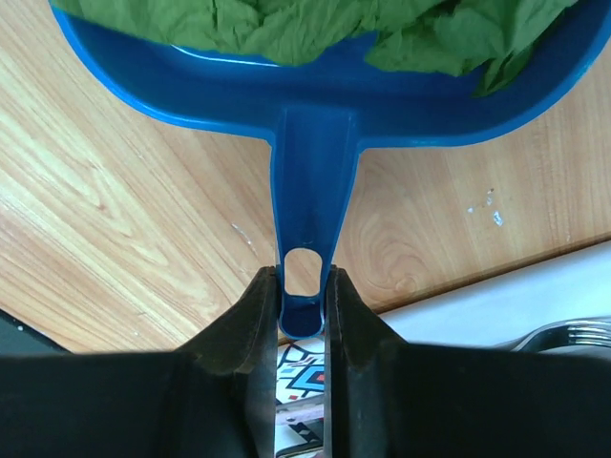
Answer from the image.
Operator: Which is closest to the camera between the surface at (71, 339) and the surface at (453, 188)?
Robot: The surface at (453, 188)
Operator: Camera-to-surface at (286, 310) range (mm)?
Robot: 130 mm
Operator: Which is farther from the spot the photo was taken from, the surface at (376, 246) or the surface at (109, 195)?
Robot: The surface at (376, 246)
